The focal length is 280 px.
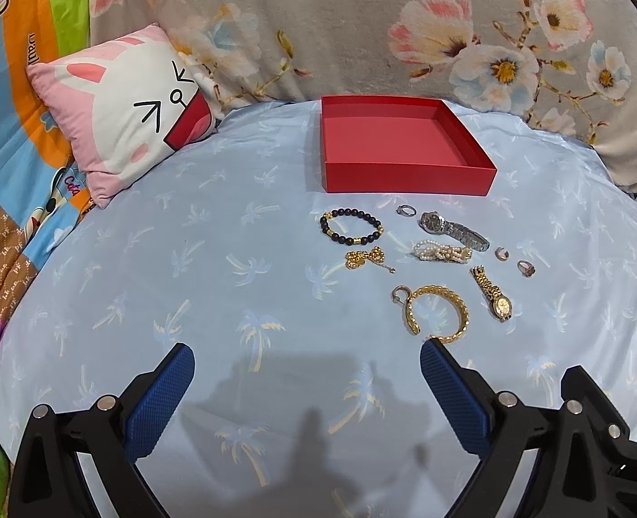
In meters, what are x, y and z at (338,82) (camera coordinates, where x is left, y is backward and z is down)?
(-0.050, -0.532, -0.396)

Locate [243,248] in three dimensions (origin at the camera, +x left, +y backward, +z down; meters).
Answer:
(0.082, -0.297, -0.012)

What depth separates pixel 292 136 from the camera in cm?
47.4

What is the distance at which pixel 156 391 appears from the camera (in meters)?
0.073

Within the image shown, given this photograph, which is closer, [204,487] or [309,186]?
[204,487]

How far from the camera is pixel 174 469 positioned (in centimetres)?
14.5

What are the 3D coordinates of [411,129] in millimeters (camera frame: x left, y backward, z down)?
(-178, -463, -243)

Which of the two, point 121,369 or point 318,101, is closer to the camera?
point 121,369

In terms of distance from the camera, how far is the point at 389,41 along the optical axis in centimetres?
42.4

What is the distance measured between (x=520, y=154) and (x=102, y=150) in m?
0.778

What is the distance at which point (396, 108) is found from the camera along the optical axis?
475 mm

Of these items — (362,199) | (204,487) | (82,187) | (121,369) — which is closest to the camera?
(204,487)

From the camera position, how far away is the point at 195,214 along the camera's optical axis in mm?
343

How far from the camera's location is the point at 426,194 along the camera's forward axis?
354 mm

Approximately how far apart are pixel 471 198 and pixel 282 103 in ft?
1.550

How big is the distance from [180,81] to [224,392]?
0.595m

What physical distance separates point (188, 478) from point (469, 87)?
0.776 meters

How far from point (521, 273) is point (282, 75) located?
595 millimetres

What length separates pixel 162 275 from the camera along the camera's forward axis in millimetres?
273

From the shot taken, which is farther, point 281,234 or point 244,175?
point 244,175

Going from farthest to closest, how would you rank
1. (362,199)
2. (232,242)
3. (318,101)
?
1. (318,101)
2. (362,199)
3. (232,242)

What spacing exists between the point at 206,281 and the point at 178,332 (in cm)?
6.3

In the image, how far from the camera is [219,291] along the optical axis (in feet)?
0.847
